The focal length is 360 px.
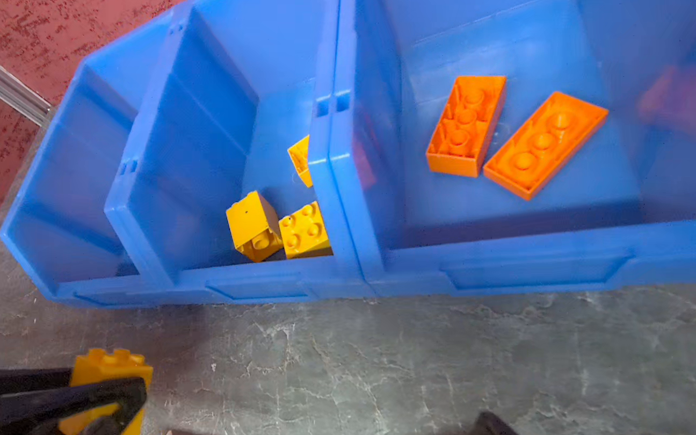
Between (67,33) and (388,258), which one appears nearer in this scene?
(388,258)

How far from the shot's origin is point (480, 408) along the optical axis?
207 millimetres

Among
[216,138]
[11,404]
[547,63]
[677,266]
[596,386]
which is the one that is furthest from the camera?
[216,138]

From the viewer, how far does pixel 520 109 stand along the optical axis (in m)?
0.276

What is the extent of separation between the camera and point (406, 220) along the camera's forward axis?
26.5 cm

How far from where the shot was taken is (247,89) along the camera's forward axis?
1.222 feet

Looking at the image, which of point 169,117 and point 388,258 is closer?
point 388,258

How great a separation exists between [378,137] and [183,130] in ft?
0.526

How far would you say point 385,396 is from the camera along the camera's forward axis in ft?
0.734

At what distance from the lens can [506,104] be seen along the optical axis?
11.07 inches

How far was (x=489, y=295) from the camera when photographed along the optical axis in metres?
0.231

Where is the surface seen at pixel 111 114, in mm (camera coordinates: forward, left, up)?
(377, 269, 111)

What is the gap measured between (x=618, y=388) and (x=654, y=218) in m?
0.082

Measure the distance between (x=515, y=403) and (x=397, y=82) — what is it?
224mm

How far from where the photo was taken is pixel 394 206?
23.8cm

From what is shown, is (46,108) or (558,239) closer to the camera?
(558,239)

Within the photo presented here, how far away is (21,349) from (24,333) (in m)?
0.019

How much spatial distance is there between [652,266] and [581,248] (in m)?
0.026

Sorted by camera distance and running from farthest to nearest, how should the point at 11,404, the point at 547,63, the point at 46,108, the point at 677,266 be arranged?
the point at 46,108
the point at 547,63
the point at 677,266
the point at 11,404

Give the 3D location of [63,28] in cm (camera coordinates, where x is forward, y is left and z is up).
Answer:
(52.8, 46.2, 28.9)

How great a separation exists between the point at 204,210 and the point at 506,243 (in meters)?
0.218

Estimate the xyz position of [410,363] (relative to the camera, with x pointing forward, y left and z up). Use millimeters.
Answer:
(228, -36, -84)

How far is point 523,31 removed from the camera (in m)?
0.304
